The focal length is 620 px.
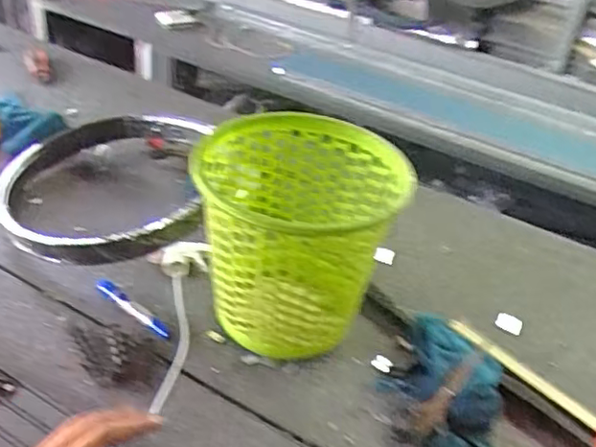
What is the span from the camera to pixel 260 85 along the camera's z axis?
161.5cm

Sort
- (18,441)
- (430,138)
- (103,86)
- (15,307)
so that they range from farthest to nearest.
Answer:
(430,138) → (103,86) → (15,307) → (18,441)

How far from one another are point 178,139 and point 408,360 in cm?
49.6

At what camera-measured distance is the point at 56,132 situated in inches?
38.72

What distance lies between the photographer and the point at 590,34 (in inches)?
66.03

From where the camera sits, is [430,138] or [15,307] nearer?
[15,307]

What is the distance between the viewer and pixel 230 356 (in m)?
0.77

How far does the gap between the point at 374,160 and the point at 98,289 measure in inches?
15.43

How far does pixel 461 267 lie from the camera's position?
974 millimetres

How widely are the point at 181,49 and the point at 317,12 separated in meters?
0.37

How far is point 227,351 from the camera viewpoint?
2.542 ft

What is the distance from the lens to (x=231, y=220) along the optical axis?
24.76 inches

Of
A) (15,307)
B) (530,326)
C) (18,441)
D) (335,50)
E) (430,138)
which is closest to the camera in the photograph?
(18,441)

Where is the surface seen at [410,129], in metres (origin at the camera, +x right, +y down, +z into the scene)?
(0.275, -0.231, 1.509)

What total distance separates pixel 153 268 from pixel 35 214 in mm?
213

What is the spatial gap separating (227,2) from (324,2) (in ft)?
0.92

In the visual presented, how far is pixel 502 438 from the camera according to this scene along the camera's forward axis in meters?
0.72

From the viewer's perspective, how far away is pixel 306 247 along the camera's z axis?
2.041 feet

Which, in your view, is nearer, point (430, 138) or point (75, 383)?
point (75, 383)

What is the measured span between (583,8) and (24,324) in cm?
146.2

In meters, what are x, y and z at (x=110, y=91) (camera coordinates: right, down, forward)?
(-0.365, -0.256, 1.202)

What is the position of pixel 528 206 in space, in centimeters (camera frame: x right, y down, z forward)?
(63.4, -4.6, 169.9)

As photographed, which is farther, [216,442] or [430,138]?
[430,138]
